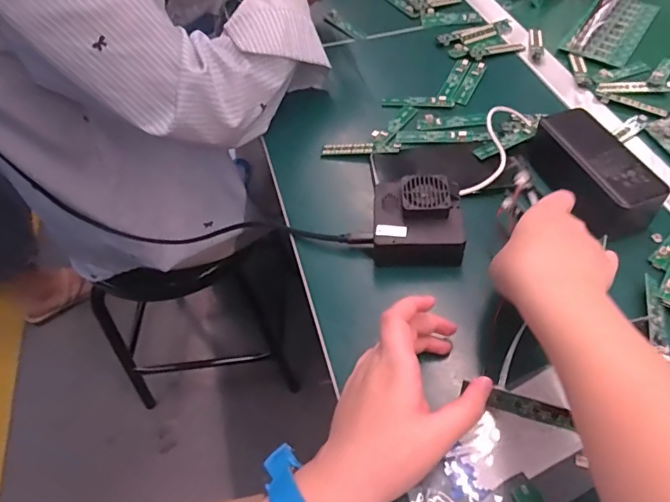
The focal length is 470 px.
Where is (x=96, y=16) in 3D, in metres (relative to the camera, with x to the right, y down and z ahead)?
(-0.189, -0.189, 0.400)

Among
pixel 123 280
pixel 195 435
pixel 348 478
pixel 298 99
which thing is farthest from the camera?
pixel 195 435

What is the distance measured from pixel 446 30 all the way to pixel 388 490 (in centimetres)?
56.9

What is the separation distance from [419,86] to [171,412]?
2.950ft

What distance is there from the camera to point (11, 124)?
53.5cm

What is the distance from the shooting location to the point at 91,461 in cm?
107.4

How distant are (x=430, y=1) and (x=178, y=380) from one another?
3.083 ft

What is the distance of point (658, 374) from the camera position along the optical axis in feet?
0.687

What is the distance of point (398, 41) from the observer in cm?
61.2

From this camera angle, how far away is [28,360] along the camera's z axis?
47.95 inches

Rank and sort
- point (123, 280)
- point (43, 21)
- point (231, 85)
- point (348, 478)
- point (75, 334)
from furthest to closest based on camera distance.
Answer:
point (75, 334) > point (123, 280) > point (231, 85) > point (43, 21) > point (348, 478)

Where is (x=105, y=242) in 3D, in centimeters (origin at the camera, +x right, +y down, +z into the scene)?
(-29.6, -1.2, 65.2)

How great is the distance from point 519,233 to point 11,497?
3.859 feet

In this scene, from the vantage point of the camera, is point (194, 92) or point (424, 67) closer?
point (194, 92)

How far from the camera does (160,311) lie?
4.025 feet

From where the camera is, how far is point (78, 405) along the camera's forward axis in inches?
42.69

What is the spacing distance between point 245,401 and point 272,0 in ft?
2.679

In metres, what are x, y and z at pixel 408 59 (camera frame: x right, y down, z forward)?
(0.097, -0.250, 0.606)

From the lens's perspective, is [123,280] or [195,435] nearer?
[123,280]

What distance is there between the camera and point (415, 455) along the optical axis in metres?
0.275

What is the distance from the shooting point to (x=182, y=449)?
1.062m

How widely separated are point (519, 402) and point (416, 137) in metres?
0.296

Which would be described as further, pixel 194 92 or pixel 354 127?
pixel 354 127
